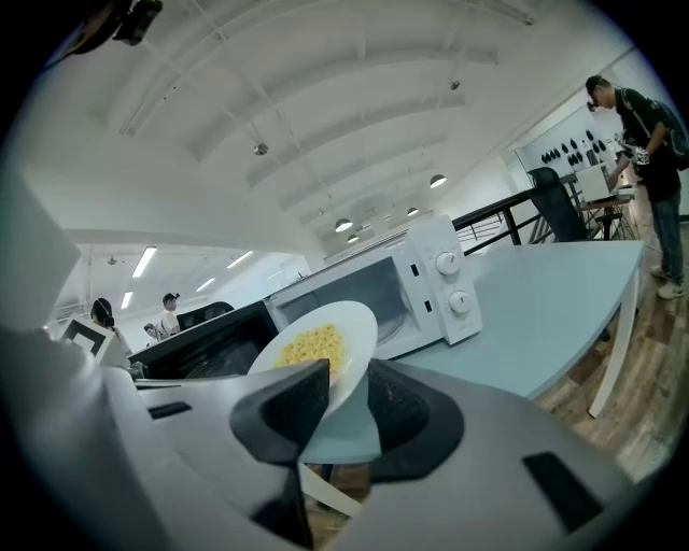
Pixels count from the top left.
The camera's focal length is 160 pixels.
### Looking at this photo, what's the depth of the spot at (291, 276)? Answer in meters. Roughly is fine. Leave out the unit.
5.6

### How far apart, point to point, are the spot at (291, 276) and the spot at (262, 367)? Answer in meters. Roughly is fine. Leave out the unit.
5.8

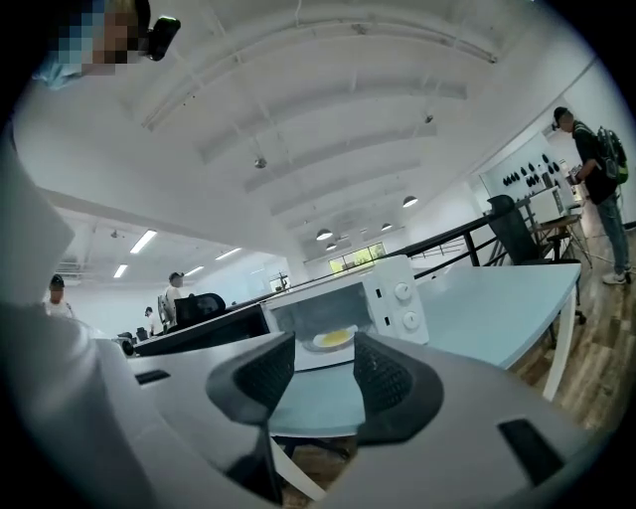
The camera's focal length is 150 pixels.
### Looking at this photo, what's the depth of the spot at (212, 168)? Answer in meters. Roughly is fine. Leave out the unit.
2.3

### How far apart, point to point, are the spot at (212, 168) and the spot at (346, 138)? Answer in meters. Roughly is fine. Leave out the unit.
2.9

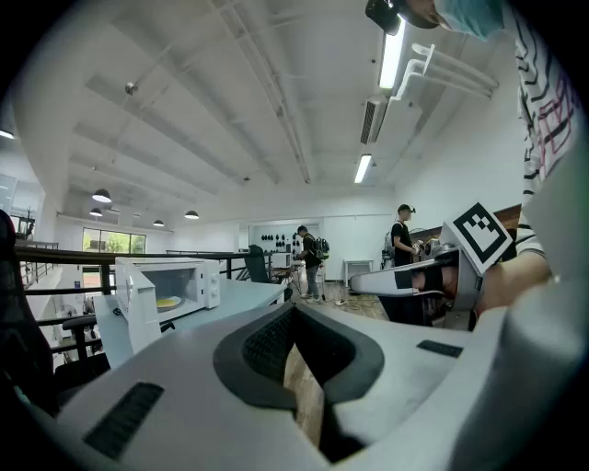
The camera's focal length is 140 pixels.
### Looking at this photo, what's the depth of the spot at (179, 136)? Answer in meters. Roughly is fine. Leave out the unit.
2.4

### How far apart, point to point, are the spot at (369, 240) and the spot at (334, 260)? Answer in meters. Roughly is fine. Leave out the unit.
1.4

